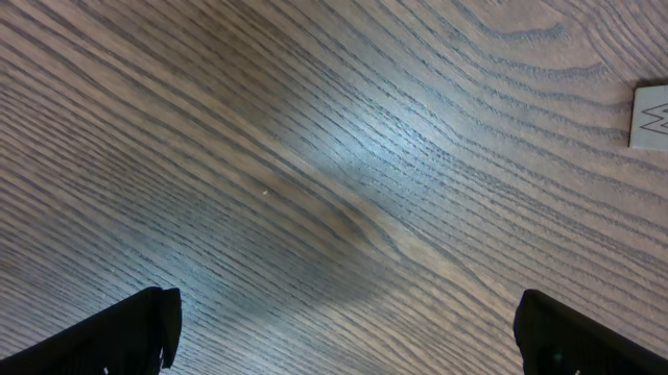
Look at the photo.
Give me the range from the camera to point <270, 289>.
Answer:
roughly 16.4cm
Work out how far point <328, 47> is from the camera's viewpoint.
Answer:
roughly 14.8cm
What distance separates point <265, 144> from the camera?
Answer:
roughly 15.1cm
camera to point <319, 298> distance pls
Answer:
roughly 16.9cm
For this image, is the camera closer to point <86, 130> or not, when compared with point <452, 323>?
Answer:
yes
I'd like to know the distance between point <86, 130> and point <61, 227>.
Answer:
roughly 4.4cm
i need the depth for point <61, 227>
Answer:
roughly 14.7cm
